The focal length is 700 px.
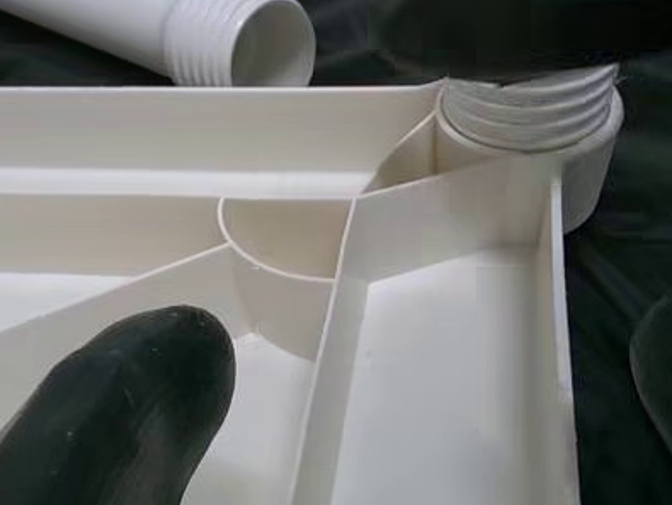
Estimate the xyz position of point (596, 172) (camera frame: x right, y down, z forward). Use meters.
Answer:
(0.075, -0.023, 0.195)

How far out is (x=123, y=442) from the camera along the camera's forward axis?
0.069 meters

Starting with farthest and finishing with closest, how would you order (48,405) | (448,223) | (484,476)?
(448,223) → (484,476) → (48,405)

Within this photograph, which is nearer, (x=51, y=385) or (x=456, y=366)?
(x=51, y=385)

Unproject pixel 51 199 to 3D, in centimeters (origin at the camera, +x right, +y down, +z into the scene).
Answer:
(-8.7, -1.6, 21.6)

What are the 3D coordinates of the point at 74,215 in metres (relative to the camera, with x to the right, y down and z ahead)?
(-0.080, -0.011, 0.216)

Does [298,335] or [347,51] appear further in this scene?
[347,51]

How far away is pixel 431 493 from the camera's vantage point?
14.3cm

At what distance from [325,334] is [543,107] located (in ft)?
0.262

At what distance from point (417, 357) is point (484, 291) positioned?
0.094 ft

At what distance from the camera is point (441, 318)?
18.3cm

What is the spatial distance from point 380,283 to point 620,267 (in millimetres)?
70

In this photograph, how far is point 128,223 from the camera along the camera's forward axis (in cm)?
21.4

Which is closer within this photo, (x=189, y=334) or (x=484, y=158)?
(x=189, y=334)

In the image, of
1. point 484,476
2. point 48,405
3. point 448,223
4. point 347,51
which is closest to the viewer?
point 48,405

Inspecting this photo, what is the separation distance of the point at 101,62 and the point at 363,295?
194 millimetres

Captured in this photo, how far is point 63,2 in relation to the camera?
317 millimetres

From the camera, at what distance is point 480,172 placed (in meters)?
0.185

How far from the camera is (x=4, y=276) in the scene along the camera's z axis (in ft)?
0.755

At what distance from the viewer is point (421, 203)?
0.187 m

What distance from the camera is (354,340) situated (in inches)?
6.95

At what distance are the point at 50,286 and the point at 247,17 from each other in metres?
0.117
